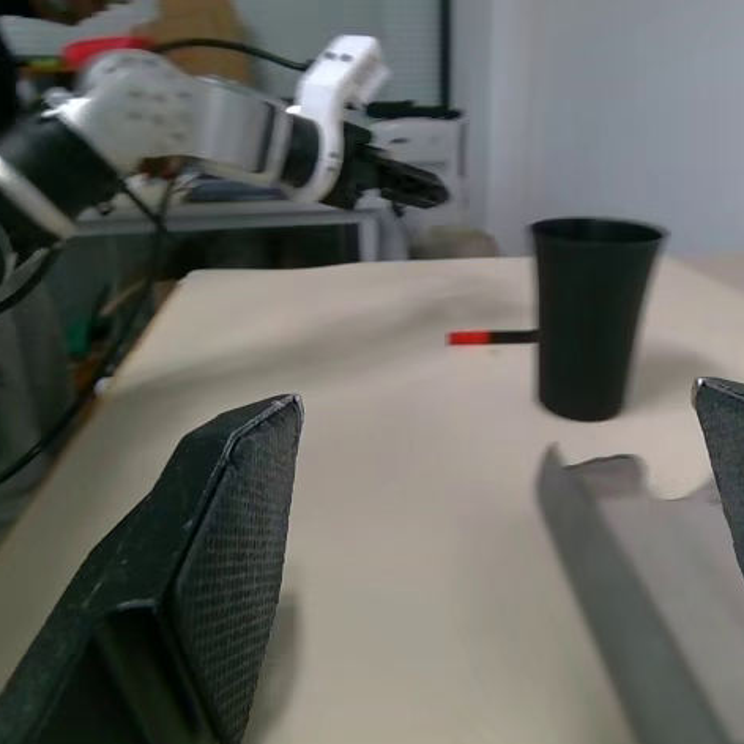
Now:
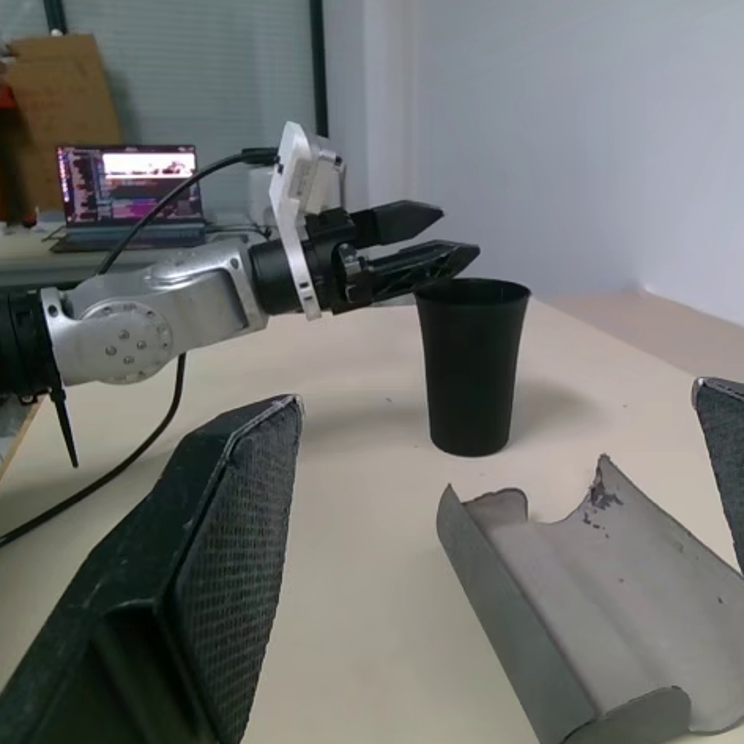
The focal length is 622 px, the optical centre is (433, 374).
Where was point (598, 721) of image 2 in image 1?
[726, 743]
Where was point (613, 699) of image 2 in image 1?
[739, 715]
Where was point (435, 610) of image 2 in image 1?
[529, 584]
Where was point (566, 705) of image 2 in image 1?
[680, 718]
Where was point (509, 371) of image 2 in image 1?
[630, 324]
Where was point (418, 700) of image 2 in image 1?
[501, 683]
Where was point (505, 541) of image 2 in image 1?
[614, 516]
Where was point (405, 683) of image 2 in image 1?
[488, 661]
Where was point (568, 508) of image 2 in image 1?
[690, 484]
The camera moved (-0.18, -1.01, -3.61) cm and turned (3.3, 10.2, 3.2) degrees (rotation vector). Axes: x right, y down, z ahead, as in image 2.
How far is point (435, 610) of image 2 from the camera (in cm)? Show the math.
In image 1: (529, 584)
Lens distortion: small
With the camera's turn undone = (529, 584) rotated by (-3.3, -10.2, -3.2) degrees = (431, 619)
Parallax in y = 619 - 610 = 9 px, too small to triangulate
Depth ≈ 29.8 cm
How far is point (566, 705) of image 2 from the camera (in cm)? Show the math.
In image 1: (680, 718)
Lens distortion: small
With the camera's turn undone = (680, 718) rotated by (-3.3, -10.2, -3.2) degrees = (584, 734)
Parallax in y = 734 - 705 = 29 px
Pixels from centre = 734 - 374 = 360 px
Depth = (focal length * move down - pixels from centre * move ahead) / parallax = (622 * (-1.01) - 360 * (-3.61)) / 29 = (-628.22 - (-1299.6)) / 29 = 671.38 / 29 = 23.2 cm
